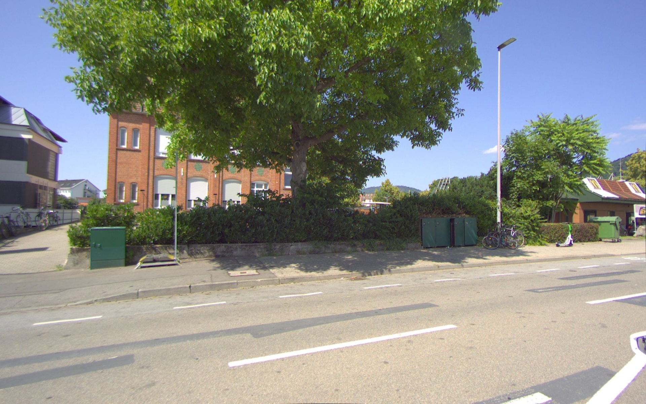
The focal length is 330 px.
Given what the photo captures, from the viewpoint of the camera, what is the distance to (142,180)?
27395mm

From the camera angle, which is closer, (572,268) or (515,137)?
(572,268)

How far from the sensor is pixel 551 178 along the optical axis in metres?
18.3

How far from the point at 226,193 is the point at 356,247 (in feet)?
68.4

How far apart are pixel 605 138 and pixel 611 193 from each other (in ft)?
52.4

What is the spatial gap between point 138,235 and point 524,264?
11.8 meters

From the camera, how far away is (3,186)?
2542 cm

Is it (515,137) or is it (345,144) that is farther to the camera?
(515,137)

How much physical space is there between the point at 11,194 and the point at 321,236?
1096 inches

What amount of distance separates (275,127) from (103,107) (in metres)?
5.16

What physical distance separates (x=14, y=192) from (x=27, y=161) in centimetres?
249

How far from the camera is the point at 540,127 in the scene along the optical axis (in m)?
19.6

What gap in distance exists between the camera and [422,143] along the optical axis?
49.3 ft

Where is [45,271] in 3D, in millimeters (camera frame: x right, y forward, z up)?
(-7350, 8698, -1695)

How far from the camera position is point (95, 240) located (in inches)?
345

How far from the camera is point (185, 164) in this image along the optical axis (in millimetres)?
28907

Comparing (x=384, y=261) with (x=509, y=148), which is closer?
(x=384, y=261)

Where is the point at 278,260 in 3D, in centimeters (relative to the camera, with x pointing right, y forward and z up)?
(-148, 1035, -169)

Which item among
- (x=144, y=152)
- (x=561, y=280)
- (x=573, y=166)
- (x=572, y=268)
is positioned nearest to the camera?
(x=561, y=280)

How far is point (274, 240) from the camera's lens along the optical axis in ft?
36.8

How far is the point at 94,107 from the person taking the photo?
8.62m

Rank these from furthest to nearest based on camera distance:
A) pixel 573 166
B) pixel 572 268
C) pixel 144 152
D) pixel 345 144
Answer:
1. pixel 144 152
2. pixel 573 166
3. pixel 345 144
4. pixel 572 268

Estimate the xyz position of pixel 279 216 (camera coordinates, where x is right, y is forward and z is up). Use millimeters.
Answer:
(-1569, 11373, -416)
